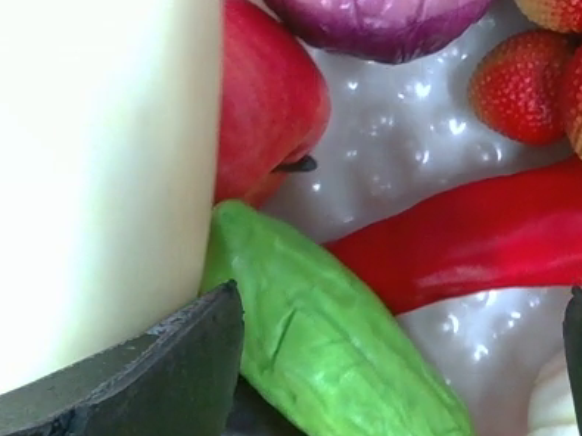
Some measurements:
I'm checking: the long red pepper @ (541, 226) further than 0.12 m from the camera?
yep

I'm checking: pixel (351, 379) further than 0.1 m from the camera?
yep

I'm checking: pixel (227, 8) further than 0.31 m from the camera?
nope

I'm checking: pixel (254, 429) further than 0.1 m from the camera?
yep

